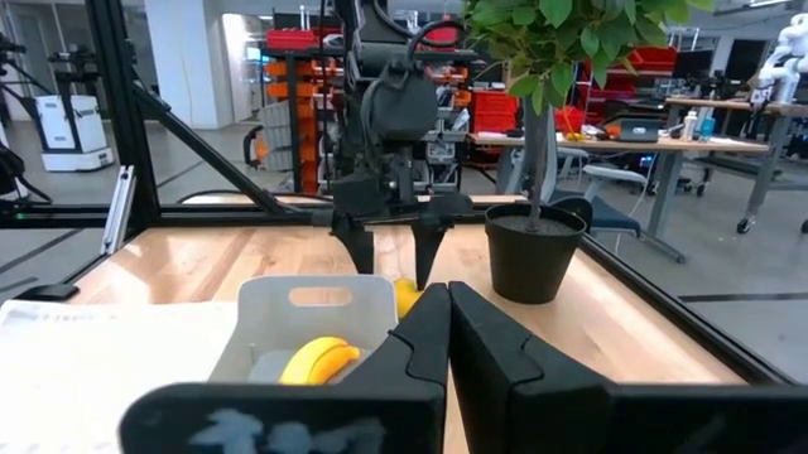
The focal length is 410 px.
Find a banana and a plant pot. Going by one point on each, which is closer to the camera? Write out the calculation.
Banana: at (326, 353), depth ≈ 35.2 cm
Plant pot: at (532, 254), depth ≈ 46.2 cm
Comparison: 35.2 < 46.2
Answer: banana
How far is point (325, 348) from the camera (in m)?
0.353
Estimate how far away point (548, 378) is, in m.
0.058
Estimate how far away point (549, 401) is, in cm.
4.7
